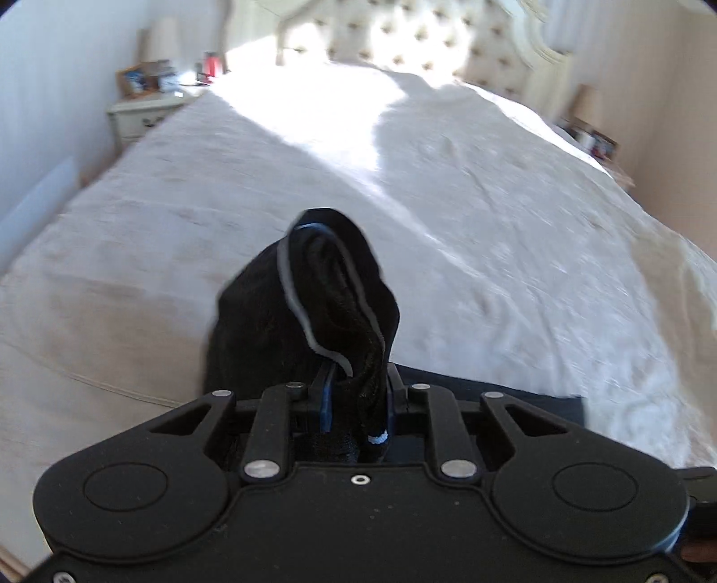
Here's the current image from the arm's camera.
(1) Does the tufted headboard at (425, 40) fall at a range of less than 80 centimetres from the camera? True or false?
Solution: false
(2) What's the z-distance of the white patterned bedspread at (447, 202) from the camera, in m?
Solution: around 0.656 metres
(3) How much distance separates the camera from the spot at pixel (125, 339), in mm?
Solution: around 321 millimetres
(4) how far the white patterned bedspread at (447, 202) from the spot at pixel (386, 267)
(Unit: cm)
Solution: around 27.5 centimetres
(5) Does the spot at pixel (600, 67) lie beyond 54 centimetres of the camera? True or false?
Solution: true
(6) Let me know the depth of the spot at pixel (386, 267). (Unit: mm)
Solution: around 480 millimetres
